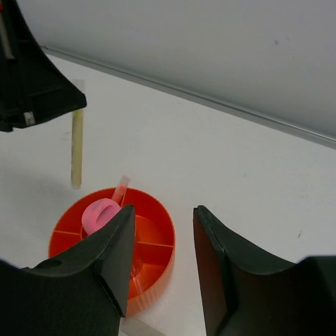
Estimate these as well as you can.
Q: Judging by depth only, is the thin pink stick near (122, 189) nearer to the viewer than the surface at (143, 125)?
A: Yes
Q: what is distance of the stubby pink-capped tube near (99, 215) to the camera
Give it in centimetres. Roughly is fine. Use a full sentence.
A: The z-distance from the camera to the stubby pink-capped tube near (99, 215) is 27 centimetres.
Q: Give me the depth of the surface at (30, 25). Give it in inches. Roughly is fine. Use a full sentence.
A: Looking through the camera, the surface at (30, 25) is about 33 inches away.
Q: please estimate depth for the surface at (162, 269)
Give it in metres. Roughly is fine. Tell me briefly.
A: The surface at (162, 269) is at a depth of 0.36 metres.
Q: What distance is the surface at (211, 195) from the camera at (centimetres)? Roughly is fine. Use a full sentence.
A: Measured from the camera, the surface at (211, 195) is 47 centimetres away.
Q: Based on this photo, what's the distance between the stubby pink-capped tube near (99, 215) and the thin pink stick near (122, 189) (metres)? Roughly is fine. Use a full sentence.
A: The real-world distance between the stubby pink-capped tube near (99, 215) and the thin pink stick near (122, 189) is approximately 0.09 metres.
